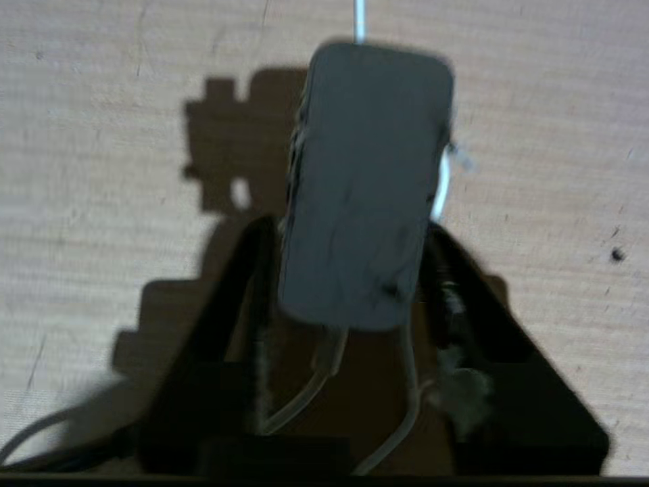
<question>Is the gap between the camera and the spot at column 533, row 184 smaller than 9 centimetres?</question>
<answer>Nope.</answer>
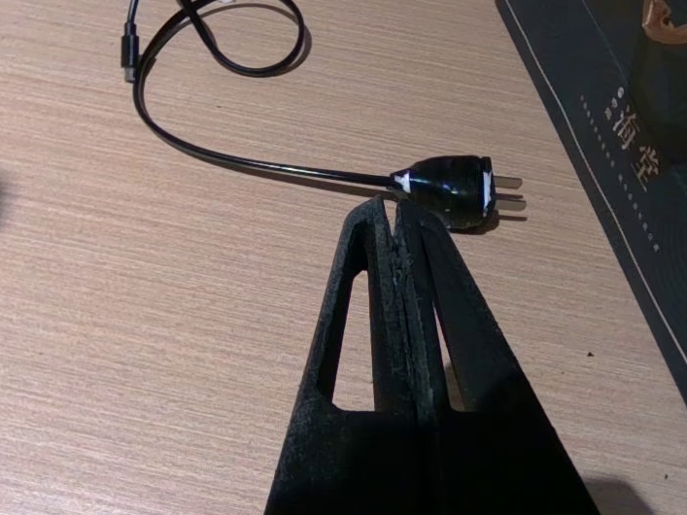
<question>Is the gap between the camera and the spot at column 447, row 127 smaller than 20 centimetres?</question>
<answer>Nope.</answer>
